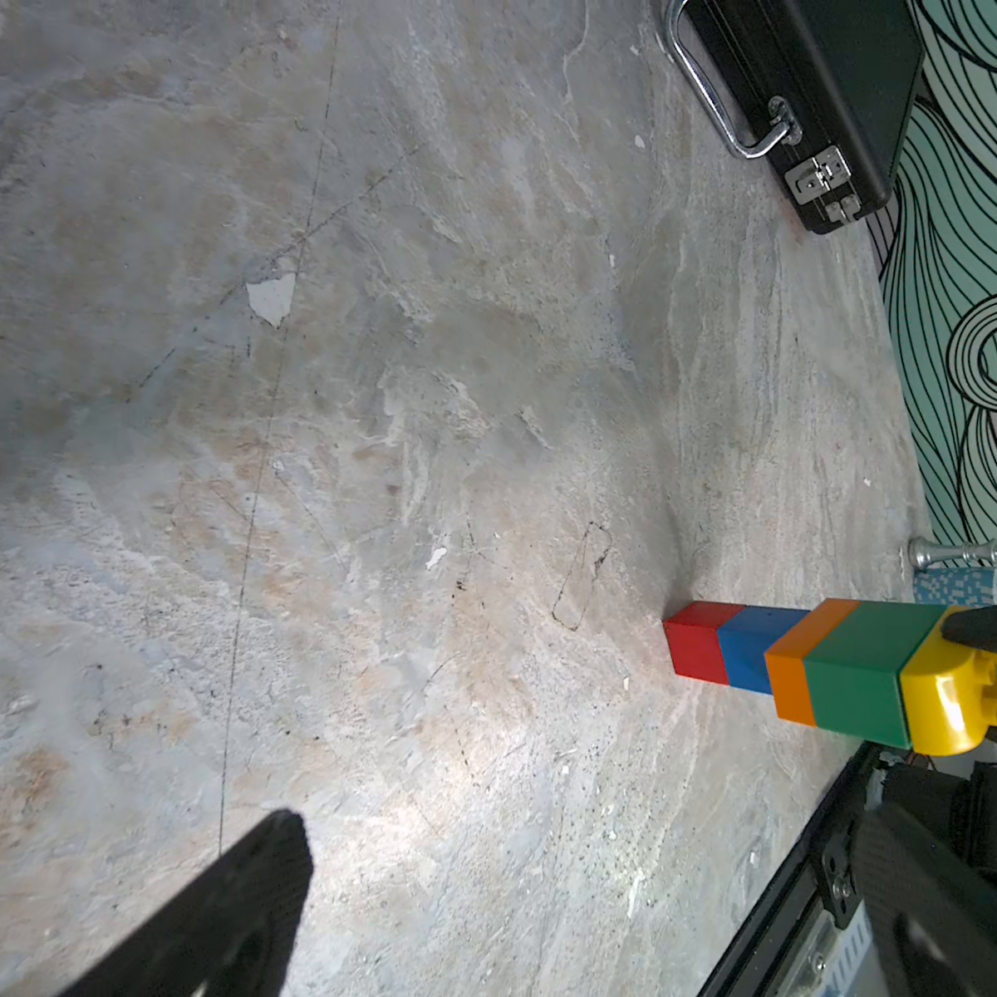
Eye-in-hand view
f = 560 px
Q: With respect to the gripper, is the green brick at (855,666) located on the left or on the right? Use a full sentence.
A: The green brick at (855,666) is positioned to the gripper's right.
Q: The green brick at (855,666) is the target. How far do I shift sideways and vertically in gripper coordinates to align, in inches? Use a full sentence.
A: It's 4.4 inches right and 2.8 inches down in the gripper's frame.
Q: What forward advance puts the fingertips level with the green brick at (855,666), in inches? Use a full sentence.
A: In the gripper's forward direction, the gap from the tips to the green brick at (855,666) measures 4.6 inches.
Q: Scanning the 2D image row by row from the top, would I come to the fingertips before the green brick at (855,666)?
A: No.
